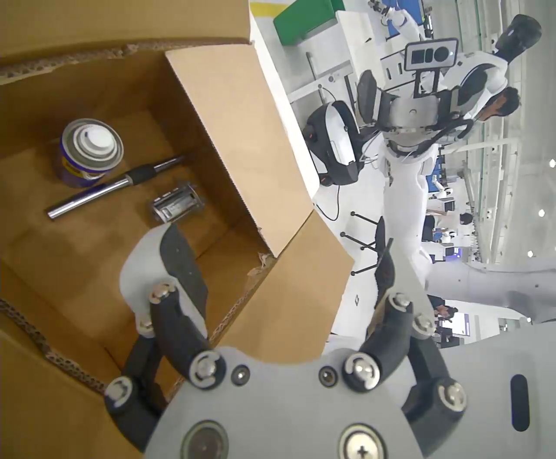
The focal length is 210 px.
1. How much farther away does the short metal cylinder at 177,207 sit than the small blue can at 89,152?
0.10 m
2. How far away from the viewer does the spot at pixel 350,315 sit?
2.61 m
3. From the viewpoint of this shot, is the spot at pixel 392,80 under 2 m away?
no
